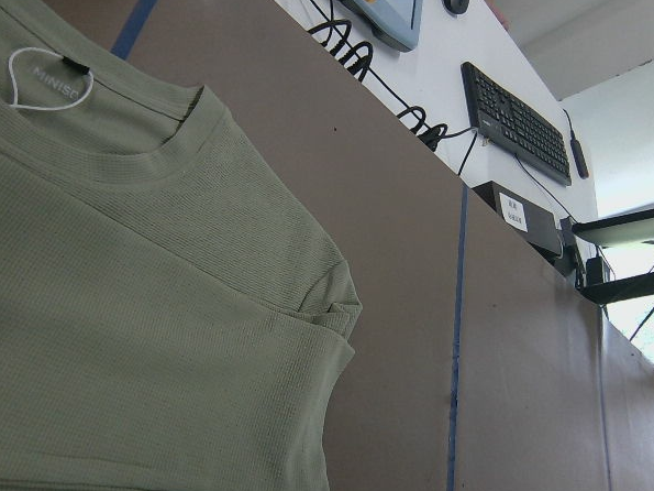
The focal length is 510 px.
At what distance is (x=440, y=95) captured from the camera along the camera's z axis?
2.852 ft

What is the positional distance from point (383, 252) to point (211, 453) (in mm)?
246

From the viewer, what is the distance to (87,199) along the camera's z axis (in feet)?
0.96

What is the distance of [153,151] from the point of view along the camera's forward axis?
12.96 inches

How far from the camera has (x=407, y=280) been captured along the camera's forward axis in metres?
0.50

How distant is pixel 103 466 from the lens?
0.25 metres

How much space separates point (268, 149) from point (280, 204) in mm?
46

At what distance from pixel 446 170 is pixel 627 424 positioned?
22.45 inches

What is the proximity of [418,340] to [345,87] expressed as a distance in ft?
0.84

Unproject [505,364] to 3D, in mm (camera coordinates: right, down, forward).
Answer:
(208, 139, 594)

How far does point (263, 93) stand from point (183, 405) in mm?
252

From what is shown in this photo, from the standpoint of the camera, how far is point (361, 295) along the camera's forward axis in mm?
444

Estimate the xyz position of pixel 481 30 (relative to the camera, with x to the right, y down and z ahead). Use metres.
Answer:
(0.331, -0.459, 1.098)

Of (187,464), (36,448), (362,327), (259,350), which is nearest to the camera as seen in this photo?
(36,448)

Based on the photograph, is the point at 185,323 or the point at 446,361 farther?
the point at 446,361

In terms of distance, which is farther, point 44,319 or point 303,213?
point 303,213

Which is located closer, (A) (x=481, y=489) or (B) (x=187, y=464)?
(B) (x=187, y=464)

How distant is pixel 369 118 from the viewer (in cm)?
52.2

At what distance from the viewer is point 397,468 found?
41.9 centimetres

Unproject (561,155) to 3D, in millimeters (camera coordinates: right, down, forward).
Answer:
(550, -210, 1202)

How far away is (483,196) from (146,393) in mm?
626

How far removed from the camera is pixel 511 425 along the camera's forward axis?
1.866 feet

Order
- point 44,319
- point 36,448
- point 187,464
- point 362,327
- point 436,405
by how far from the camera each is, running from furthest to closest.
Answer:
point 436,405 → point 362,327 → point 187,464 → point 44,319 → point 36,448
